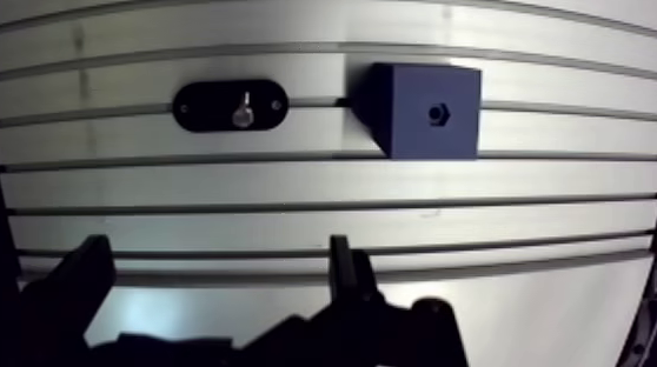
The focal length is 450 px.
> The point at (452, 9) — depth?
15.3 inches
> Compare the depth of the point at (100, 32) and the point at (604, 217). Which is farther?
the point at (604, 217)
> What is the direct line distance between the point at (403, 229) and the point at (415, 33)?
7.6 inches
> Kindly provide the distance between the point at (166, 284) and the point at (166, 161).
5.0 inches
